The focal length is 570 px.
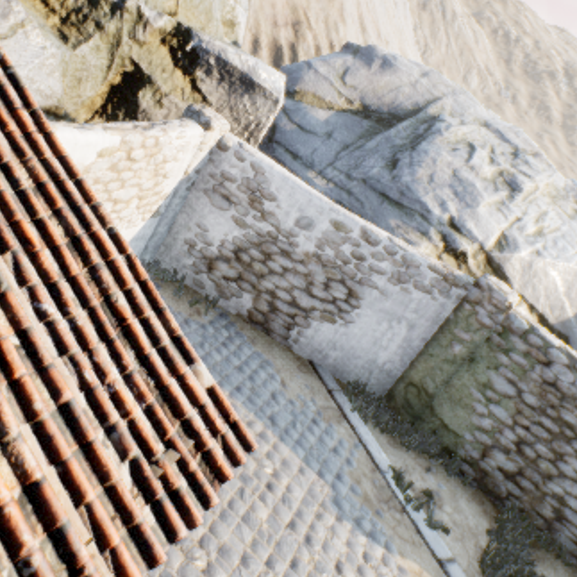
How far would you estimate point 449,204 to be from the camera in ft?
39.9

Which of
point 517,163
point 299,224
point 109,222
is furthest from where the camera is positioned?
point 517,163

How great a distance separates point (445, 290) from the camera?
35.3 feet

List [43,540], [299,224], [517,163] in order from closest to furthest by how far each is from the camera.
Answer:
[43,540] → [299,224] → [517,163]

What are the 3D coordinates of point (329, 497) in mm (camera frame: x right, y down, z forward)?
(523, 2934, 8997)

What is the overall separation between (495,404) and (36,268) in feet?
31.0

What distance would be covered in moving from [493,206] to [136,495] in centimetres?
1119

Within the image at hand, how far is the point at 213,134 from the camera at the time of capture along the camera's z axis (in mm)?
9933

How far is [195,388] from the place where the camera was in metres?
3.76

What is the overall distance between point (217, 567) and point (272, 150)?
8.13m

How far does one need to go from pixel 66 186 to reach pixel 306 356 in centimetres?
838

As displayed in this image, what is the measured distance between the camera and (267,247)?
10885 millimetres

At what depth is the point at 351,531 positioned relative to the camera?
871cm

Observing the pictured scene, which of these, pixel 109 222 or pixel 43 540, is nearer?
pixel 43 540

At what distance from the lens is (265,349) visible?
11167 mm

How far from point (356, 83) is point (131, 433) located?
1368 centimetres

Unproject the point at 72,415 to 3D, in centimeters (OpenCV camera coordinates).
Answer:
(-111, 63, 293)

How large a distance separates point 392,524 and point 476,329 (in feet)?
11.6

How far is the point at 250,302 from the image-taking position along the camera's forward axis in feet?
37.3

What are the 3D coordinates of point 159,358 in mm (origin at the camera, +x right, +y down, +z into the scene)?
(-842, 428, 3715)

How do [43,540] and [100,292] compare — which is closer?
[43,540]

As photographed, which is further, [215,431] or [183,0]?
[183,0]

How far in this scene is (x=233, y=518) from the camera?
7.65m
